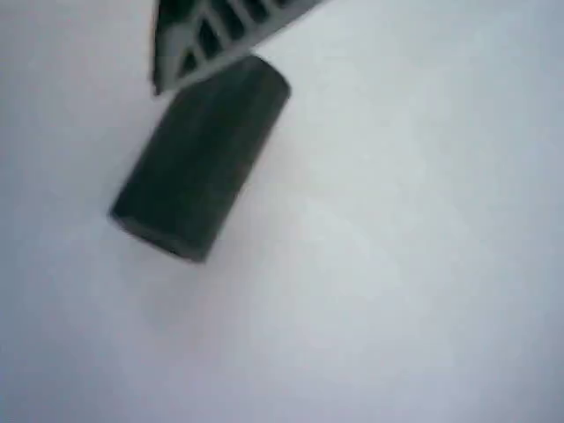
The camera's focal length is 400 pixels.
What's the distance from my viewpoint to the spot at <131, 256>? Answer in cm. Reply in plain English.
18.8cm.

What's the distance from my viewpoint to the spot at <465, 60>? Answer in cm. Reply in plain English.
18.0cm.

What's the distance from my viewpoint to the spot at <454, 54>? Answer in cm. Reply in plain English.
18.0cm.

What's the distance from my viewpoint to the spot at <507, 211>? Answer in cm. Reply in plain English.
18.2cm.

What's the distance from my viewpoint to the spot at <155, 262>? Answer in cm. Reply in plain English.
18.8cm.

